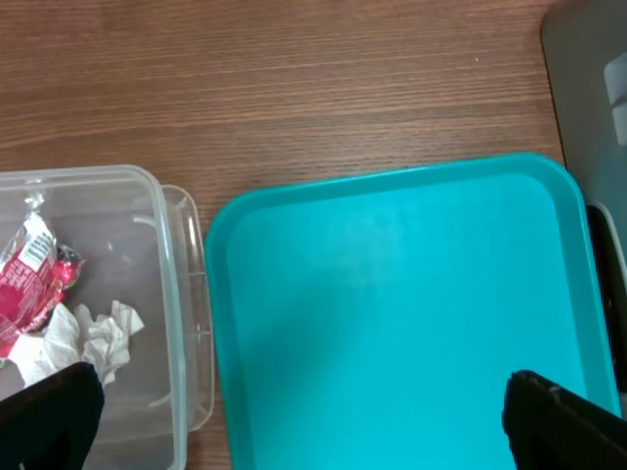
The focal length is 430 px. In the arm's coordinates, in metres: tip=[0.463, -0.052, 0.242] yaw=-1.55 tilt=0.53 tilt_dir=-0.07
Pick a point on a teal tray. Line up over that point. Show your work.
Teal tray: pixel (402, 278)
Going straight down, the gripper lands at: (286, 300)
Offset right in the picture ≈ 0.093 m
Offset up in the picture ≈ 0.018 m
Picture right, in the arm's axes = (cos(yaw), sin(yaw)) = (cos(-1.55), sin(-1.55)) = (0.021, -1.000)
Picture up, in the arm's axes = (-sin(yaw), cos(yaw)) = (1.000, 0.021)
Move = offset right × picture right + offset up × picture up = 0.093 × (0.021, -1.000) + 0.018 × (1.000, 0.021) = (0.020, -0.093) m
New position = tip + move = (0.463, -0.052) + (0.020, -0.093) = (0.483, -0.145) m
Length of the move = √(0.020² + (-0.093)²) = 0.095 m
Lined up before moving (within 0.02 m)? 0.095 ≥ 0.02, so no
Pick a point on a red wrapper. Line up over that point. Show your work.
Red wrapper: pixel (13, 294)
Going straight down, the gripper lands at: (286, 300)
Offset right in the picture ≈ -0.194 m
Offset up in the picture ≈ 0.006 m
Picture right, in the arm's axes = (cos(yaw), sin(yaw)) = (cos(-1.55), sin(-1.55)) = (0.021, -1.000)
Picture up, in the arm's axes = (-sin(yaw), cos(yaw)) = (1.000, 0.021)
Move = offset right × picture right + offset up × picture up = -0.194 × (0.021, -1.000) + 0.006 × (1.000, 0.021) = (0.002, 0.194) m
New position = tip + move = (0.463, -0.052) + (0.002, 0.194) = (0.465, 0.142) m
Length of the move = √(0.002² + 0.194²) = 0.194 m
Lined up before moving (within 0.02 m)? 0.194 ≥ 0.02, so no
